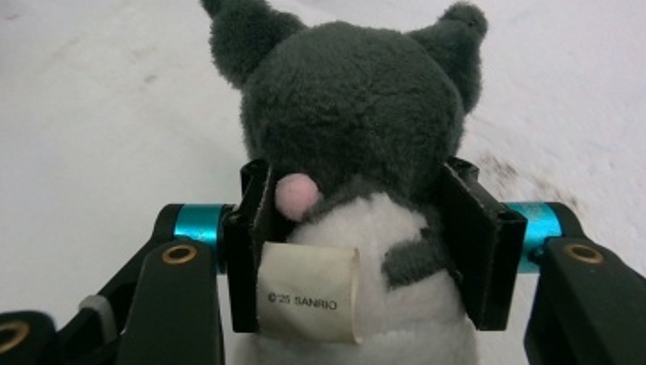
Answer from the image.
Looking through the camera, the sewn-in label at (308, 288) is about 67 millimetres away.
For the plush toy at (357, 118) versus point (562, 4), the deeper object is point (562, 4).
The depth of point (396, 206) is 79 millimetres.
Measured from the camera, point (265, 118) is 80 millimetres away.
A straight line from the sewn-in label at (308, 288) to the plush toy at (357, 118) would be 33 millimetres long.
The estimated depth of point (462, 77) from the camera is 96 millimetres.
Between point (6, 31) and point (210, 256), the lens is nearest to point (210, 256).
